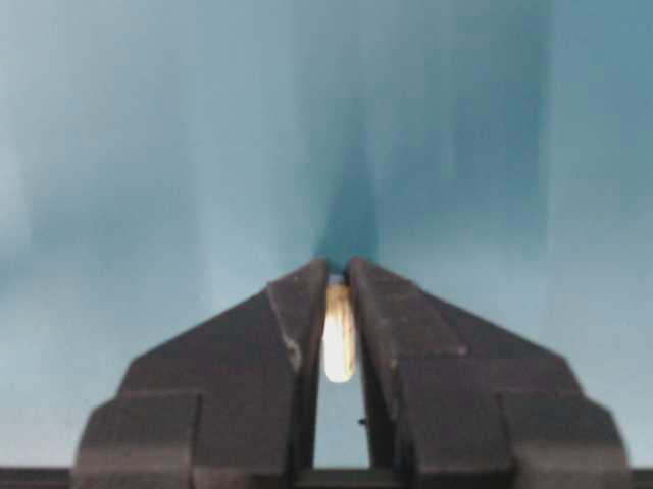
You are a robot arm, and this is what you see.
Q: Which sits in front relative to the camera, the spot at (18, 46) or the rod near (337, 347)?
A: The spot at (18, 46)
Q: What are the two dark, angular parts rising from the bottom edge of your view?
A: gripper fingers
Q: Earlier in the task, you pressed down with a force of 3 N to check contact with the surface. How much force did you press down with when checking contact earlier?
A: 3 N
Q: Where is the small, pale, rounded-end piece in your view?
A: between your gripper's fingers
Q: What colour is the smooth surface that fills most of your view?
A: The surface is blue.
